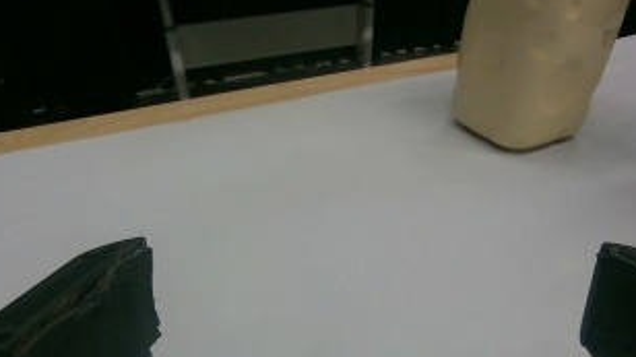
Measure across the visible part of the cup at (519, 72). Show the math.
True span ≈ 9.7 cm
Opposite edges: (457, 72), (601, 72)
Span in pixels = 601 - 457 = 144 px
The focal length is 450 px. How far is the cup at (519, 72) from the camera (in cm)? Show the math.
Depth = focal length × true span / span in pixels = 450 × 9.7 / 144 = 30.3 cm
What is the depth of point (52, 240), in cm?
25.6
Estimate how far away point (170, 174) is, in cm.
31.3
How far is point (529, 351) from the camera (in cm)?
19.5
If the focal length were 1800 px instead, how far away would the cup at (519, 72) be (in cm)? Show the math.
Depth = focal length × true span / span in pixels = 1800 × 9.7 / 144 = 121.2 cm
